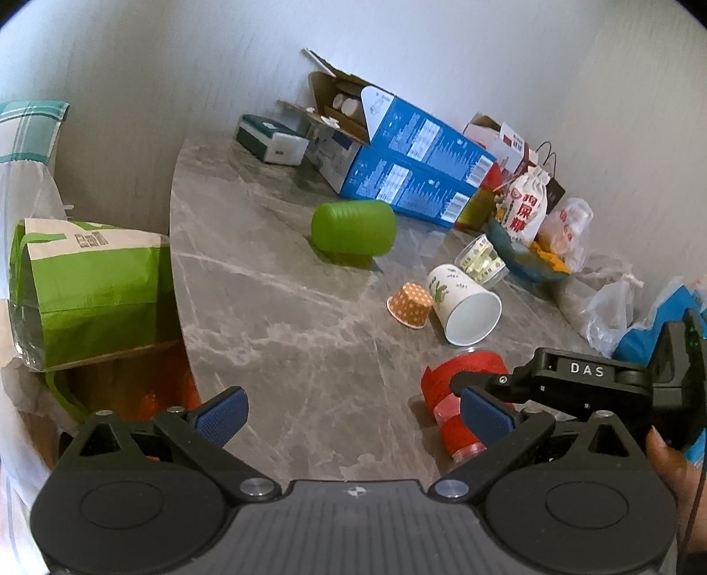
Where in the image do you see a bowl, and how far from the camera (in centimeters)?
[530, 256], 63.1 centimeters

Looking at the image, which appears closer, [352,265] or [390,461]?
[390,461]

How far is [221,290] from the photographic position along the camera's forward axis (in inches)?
10.33

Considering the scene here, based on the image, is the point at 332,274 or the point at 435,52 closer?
the point at 332,274

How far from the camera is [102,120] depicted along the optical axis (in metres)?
0.43

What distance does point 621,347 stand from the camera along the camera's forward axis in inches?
23.14

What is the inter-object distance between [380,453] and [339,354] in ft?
0.29

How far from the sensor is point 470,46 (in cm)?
64.7

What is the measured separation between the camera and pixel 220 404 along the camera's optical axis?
10.8 centimetres

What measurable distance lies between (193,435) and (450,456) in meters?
0.21

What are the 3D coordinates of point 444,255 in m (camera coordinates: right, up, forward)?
(0.160, 0.099, 0.564)

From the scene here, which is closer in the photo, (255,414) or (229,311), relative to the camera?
(255,414)

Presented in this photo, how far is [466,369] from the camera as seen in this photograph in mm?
214

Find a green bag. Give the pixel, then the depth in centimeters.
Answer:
[89, 283], 27.7 centimeters

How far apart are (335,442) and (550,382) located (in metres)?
0.14

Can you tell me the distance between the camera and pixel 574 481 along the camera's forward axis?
0.05 metres

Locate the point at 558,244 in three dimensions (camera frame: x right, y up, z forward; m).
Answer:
(0.480, 0.158, 0.656)

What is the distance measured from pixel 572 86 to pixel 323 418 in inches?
56.56

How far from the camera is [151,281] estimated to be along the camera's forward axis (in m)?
0.36
